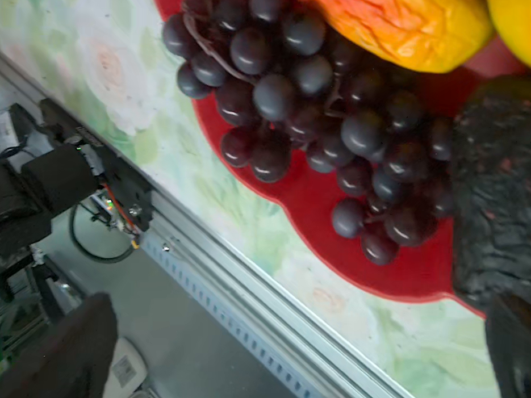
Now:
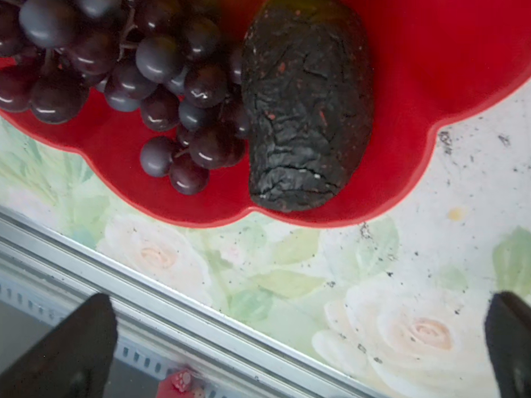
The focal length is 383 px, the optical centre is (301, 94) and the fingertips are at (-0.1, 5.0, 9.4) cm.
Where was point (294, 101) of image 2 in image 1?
[521, 204]
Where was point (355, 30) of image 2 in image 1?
out of view
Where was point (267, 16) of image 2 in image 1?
[487, 104]
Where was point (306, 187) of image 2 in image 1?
[527, 300]
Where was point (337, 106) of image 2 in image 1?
out of view
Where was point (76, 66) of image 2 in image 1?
[287, 131]
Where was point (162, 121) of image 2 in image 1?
[356, 187]
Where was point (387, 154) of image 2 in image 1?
out of view
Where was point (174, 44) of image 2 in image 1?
[377, 119]
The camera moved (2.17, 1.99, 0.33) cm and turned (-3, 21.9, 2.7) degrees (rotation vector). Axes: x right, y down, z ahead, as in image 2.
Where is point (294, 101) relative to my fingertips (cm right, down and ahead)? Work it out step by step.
Same point in image 1: (521, 204)
Lens distortion: small, but non-square pixels can throw off triangulation
Depth ≈ 13.0 cm
Right of the camera = (x - centre x) · depth / focal length = (294 - 301) · 13.0 / 383 = -0.2 cm
Down from the camera = (y - centre y) · depth / focal length = (101 - 94) · 13.0 / 383 = 0.2 cm
Offset = (right, down, depth) - fingertips = (-0.2, 0.2, 13.0) - (-0.1, 5.0, 9.4) = (-0.1, -4.8, 3.6) cm
Between the fingers? no
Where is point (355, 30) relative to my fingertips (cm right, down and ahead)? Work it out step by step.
Same point in image 1: out of view, so can't triangulate
Depth ≈ 13.9 cm
Right of the camera = (x - centre x) · depth / focal length = (355 - 301) · 13.9 / 383 = 2.0 cm
Down from the camera = (y - centre y) · depth / focal length = (30 - 94) · 13.9 / 383 = -2.3 cm
Offset = (right, down, depth) - fingertips = (2.0, -2.3, 13.9) - (-0.1, 5.0, 9.4) = (2.1, -7.3, 4.5) cm
Between the fingers? no
